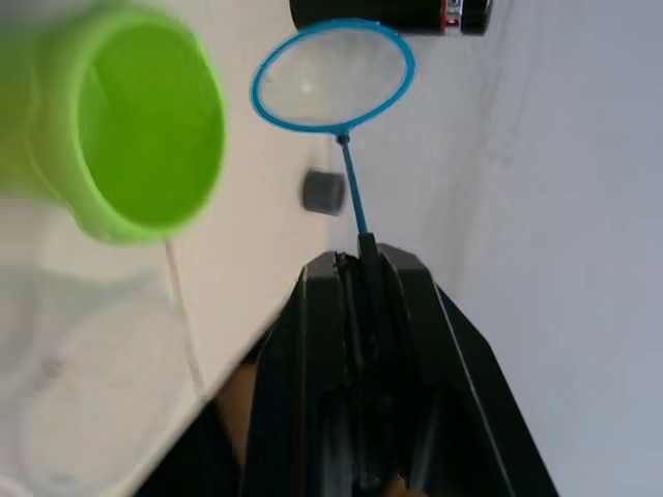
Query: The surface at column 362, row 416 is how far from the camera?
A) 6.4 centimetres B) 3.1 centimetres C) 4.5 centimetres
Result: A)
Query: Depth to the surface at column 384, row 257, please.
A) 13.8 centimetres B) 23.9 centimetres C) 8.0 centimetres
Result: C)
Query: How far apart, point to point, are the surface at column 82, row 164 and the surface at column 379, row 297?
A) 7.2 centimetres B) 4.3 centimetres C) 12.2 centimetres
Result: C)
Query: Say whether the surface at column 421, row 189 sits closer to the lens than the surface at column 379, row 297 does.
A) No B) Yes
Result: A)
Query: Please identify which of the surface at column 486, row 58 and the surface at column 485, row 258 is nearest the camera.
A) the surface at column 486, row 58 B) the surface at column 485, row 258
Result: A)
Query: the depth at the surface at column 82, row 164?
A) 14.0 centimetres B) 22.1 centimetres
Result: A)
